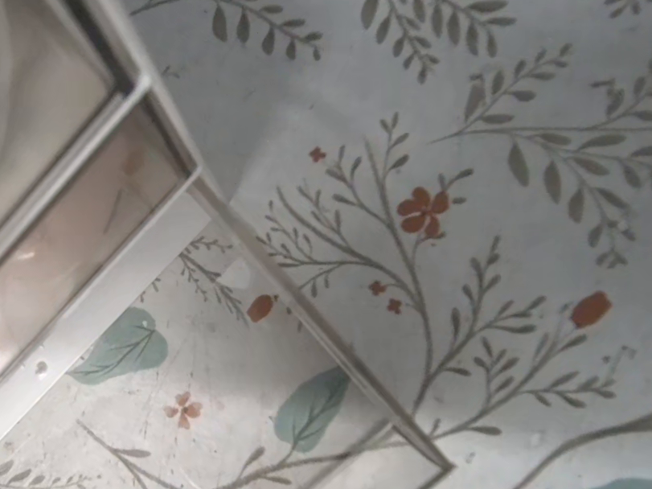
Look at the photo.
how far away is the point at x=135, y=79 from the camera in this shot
6.9 cm
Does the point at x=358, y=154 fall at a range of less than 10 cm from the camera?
No
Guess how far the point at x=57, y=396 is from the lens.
15.7 cm
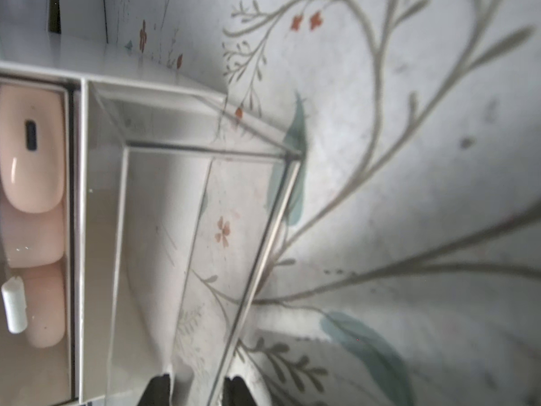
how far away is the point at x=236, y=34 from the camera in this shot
10.6 cm
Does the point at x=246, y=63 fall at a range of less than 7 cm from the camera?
No
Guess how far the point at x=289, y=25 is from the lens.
8.7 cm
